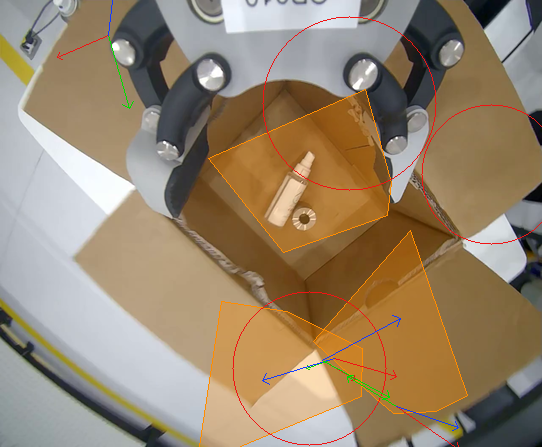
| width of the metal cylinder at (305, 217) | 3.9 centimeters |
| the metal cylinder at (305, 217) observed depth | 34.4 centimeters |
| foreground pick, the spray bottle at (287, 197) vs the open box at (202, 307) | the open box |
